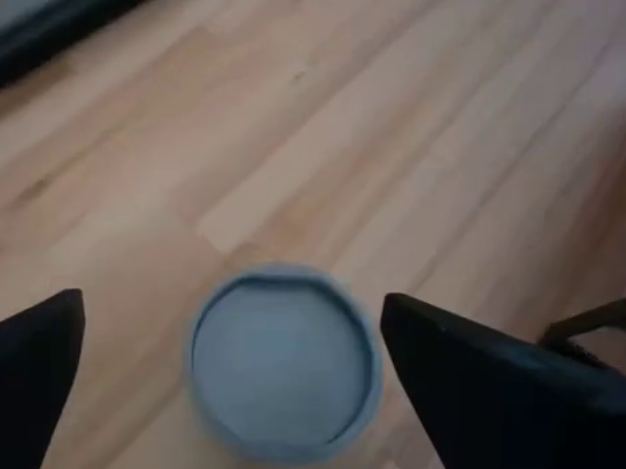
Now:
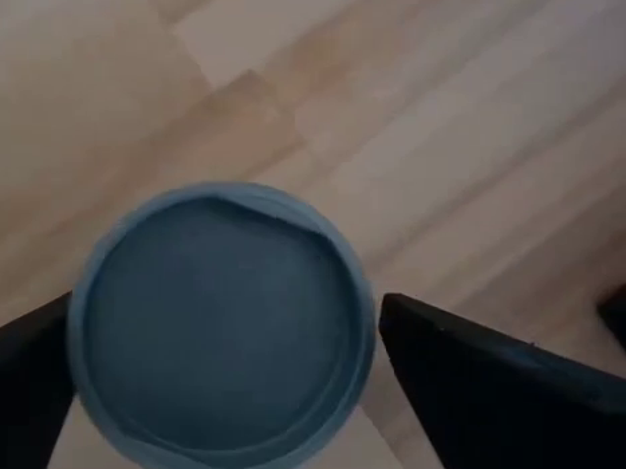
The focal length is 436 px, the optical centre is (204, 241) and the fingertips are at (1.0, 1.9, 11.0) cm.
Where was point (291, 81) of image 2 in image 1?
[273, 242]
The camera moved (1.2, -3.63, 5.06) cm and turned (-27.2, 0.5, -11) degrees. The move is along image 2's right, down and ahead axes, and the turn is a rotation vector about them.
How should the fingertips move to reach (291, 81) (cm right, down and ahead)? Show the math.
In image 1: (273, 242)
Lens distortion: small
Without the rotation = (273, 242) rotated by (27.2, -0.5, 11) degrees = (297, 35)
Shift in y = 35 - 81 = -46 px
Pixels from centre = 35 - 241 = -206 px
Depth = (focal length * move down - pixels from centre * move ahead) / shift = (436 * (-3.63) - (-206) * 5.06) / (-46) = (-1582.68 - (-1042.36)) / (-46) = -540.32 / (-46) = 11.7 cm
Right of the camera = (x - centre x) * depth / focal length = (291 - 204) * 11.7 / 436 = 2.3 cm
Down from the camera = (y - centre y) * depth / focal length = (81 - 241) * 11.7 / 436 = -4.3 cm
Offset = (right, down, depth) - fingertips = (2.3, -4.3, 11.7) - (1.0, 1.9, 11.0) = (1.3, -6.2, 0.7) cm
If I closed now, would that point be between the fingertips? no
